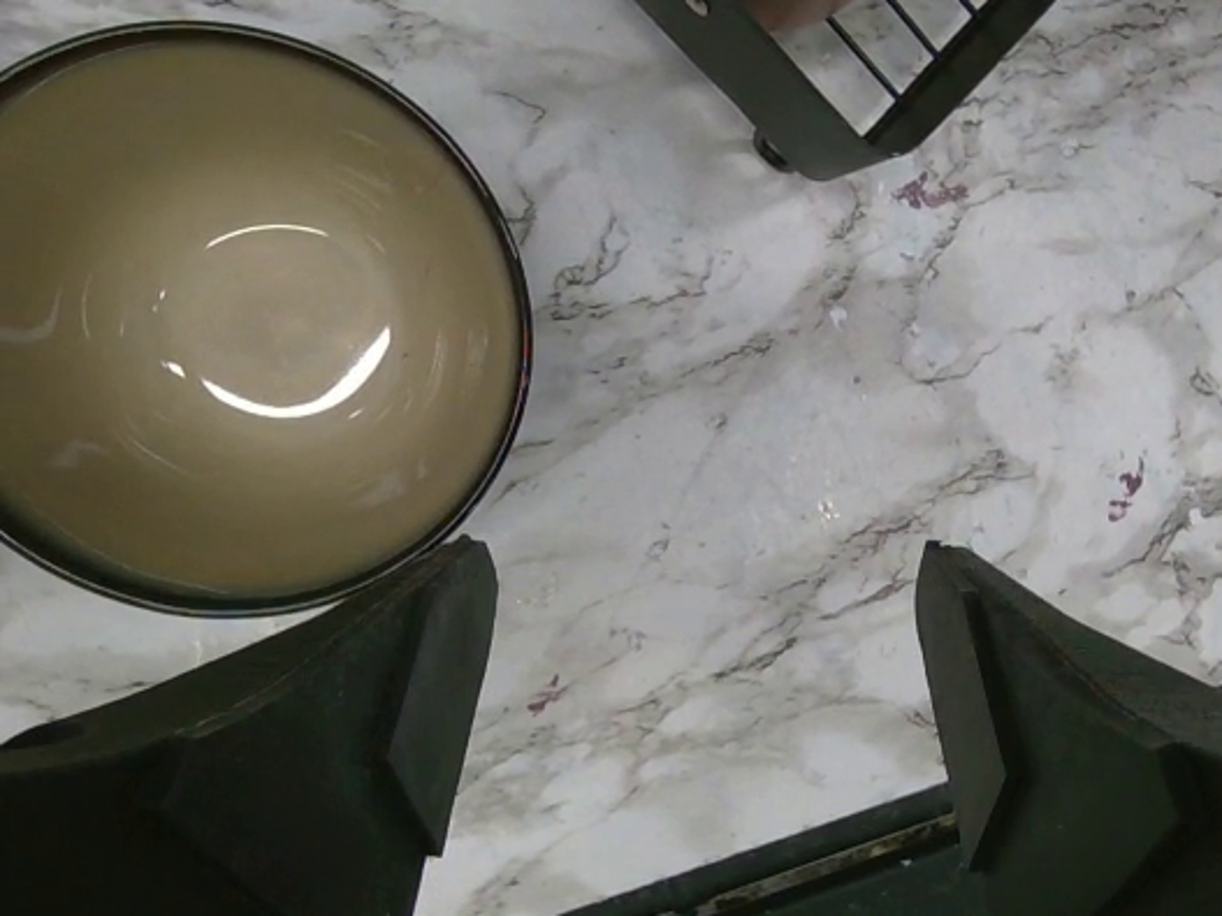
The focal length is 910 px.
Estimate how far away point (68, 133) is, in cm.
18.6
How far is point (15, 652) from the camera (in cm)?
24.6
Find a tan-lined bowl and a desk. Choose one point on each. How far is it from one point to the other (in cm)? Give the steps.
Tan-lined bowl: at (230, 311), depth ≈ 23.7 cm
Desk: at (1109, 302), depth ≈ 32.2 cm
Difference across the image ≈ 26.5 cm
Depth difference = 32.2 - 23.7 = 8.5 cm
Distance = √(difference across the image² + depth difference²) = √(26.5² + 8.5²) = 27.8 cm
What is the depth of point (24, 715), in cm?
24.9
